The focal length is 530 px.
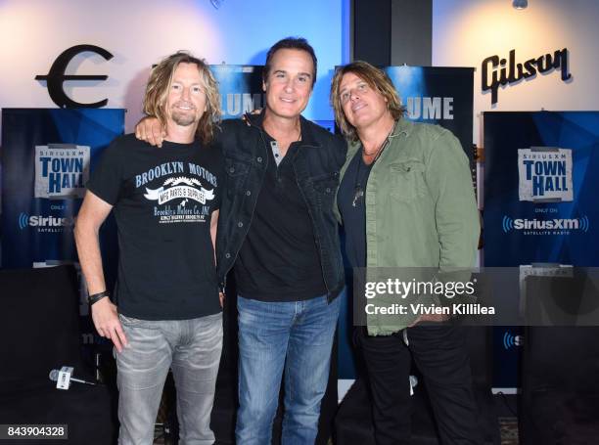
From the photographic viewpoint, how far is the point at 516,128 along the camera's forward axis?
335cm

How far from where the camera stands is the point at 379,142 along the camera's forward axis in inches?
80.7

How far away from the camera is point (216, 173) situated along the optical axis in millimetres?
1878

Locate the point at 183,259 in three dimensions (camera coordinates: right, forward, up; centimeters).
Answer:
(-38, 176, -12)

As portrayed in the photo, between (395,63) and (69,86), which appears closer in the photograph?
(395,63)

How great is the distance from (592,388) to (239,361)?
5.59 ft

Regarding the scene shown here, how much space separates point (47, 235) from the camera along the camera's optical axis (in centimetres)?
353

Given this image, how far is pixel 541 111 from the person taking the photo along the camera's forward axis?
3.33m

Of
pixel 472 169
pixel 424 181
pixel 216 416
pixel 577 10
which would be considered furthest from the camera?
pixel 577 10

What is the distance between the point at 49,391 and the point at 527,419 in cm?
224

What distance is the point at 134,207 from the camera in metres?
1.73

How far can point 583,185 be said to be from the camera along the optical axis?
337 centimetres

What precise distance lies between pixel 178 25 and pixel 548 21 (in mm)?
2822

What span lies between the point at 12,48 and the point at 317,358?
3601mm

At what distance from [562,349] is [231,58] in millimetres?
3072

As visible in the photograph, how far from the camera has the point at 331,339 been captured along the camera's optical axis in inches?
81.0

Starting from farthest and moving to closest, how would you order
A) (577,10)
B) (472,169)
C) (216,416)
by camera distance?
(577,10) → (472,169) → (216,416)

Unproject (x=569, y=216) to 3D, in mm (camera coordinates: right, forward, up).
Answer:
(1695, 3350, 37)

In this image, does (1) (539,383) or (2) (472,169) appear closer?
(1) (539,383)

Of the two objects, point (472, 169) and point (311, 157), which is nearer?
point (311, 157)

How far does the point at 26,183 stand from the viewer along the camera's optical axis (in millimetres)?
3527

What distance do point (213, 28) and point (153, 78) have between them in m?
2.60

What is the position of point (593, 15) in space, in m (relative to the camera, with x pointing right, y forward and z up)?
(2.20, 3.98, 1.55)
